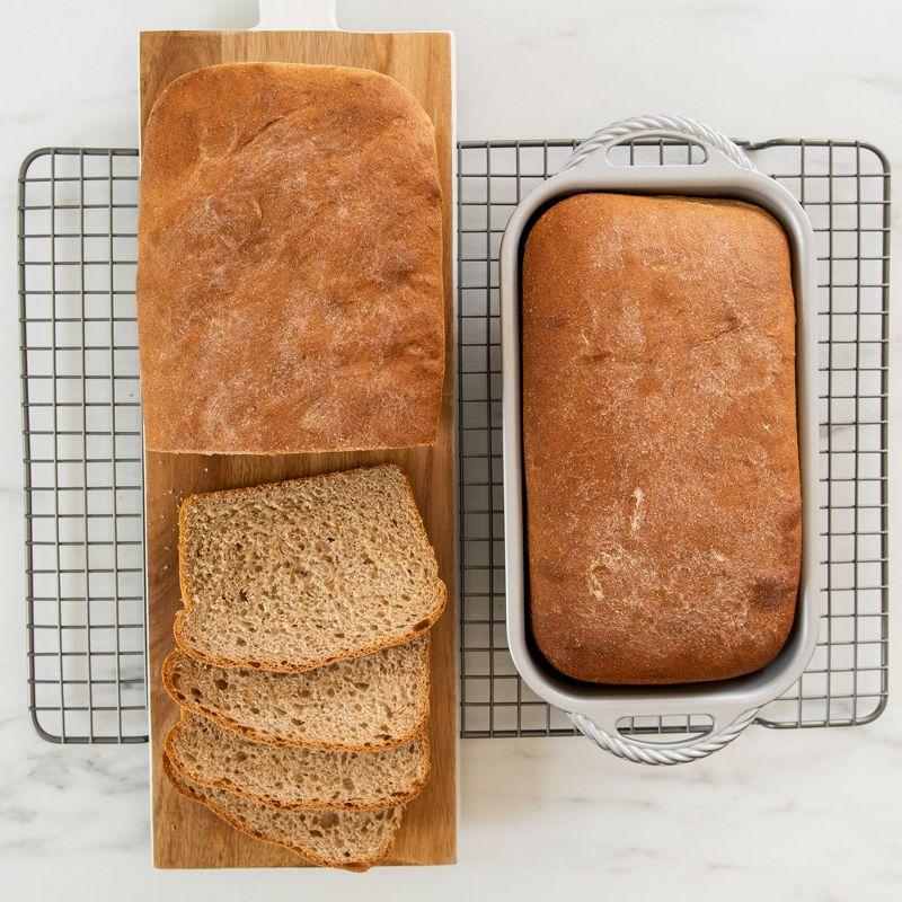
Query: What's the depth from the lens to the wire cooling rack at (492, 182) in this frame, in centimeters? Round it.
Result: 66
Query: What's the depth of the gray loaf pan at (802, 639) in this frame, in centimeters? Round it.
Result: 58
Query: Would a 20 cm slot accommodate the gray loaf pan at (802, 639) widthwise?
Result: yep
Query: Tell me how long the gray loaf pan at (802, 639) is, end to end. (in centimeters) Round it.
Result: 29
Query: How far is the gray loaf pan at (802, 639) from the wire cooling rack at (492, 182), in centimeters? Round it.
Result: 27
